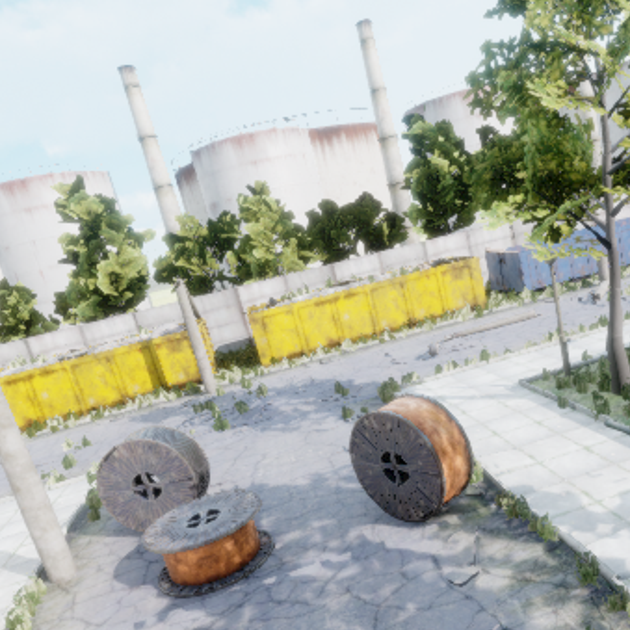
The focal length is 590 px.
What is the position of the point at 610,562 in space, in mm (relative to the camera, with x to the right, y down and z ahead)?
(3998, 3344, 7304)

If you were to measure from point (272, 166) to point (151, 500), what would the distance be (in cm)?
5546

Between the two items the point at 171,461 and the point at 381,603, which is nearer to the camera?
the point at 381,603

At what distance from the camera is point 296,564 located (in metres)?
9.64

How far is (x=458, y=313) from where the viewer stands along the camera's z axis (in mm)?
28745

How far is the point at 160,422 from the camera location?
22841 millimetres

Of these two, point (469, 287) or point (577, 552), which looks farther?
point (469, 287)

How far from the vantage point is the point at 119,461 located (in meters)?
12.4

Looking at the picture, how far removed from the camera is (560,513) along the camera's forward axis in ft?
29.1

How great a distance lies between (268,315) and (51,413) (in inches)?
419

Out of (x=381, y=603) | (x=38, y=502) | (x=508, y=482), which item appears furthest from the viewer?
(x=38, y=502)

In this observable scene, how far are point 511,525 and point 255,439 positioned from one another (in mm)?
9793

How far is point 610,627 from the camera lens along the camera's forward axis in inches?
243

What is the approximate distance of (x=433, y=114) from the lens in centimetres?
6805

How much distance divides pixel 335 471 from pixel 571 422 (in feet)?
17.7

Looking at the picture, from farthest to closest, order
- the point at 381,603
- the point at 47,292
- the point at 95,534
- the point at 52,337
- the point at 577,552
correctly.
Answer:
the point at 47,292 > the point at 52,337 > the point at 95,534 > the point at 381,603 > the point at 577,552

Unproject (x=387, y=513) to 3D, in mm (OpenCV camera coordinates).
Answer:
(1352, 3691, 10523)

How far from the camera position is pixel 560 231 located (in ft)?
43.4

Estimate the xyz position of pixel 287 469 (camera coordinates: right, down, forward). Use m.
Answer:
(-0.63, 3.80, 14.27)

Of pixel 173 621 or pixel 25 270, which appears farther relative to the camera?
pixel 25 270

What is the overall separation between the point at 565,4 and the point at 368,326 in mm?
18829

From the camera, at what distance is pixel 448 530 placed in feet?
30.6

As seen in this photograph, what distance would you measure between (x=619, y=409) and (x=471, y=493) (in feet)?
15.0
